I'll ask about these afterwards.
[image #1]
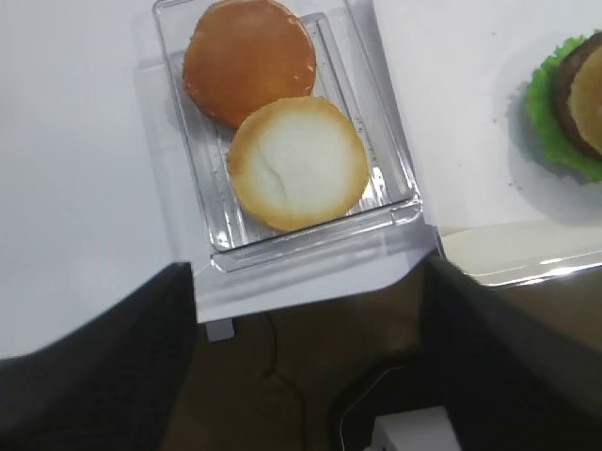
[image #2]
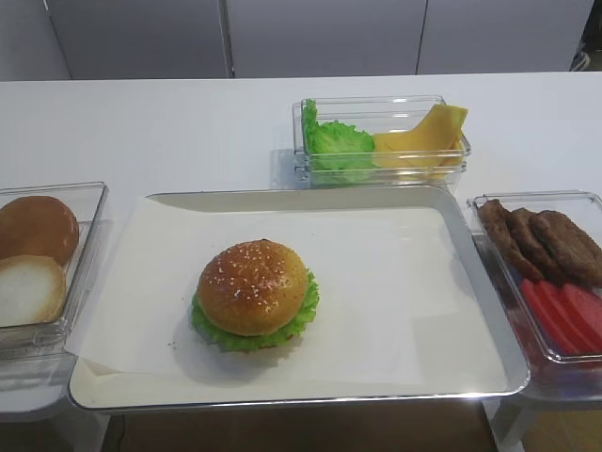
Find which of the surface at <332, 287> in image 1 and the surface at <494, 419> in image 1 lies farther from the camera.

the surface at <332, 287> in image 1

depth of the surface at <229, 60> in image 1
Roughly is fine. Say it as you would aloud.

thirty-three centimetres

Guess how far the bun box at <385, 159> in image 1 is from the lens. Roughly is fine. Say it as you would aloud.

thirty-four centimetres

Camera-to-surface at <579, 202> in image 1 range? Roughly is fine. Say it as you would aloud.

thirty-three centimetres

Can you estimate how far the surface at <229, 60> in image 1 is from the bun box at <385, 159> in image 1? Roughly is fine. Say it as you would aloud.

thirteen centimetres

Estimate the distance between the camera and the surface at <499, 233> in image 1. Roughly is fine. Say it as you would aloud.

thirty-two centimetres

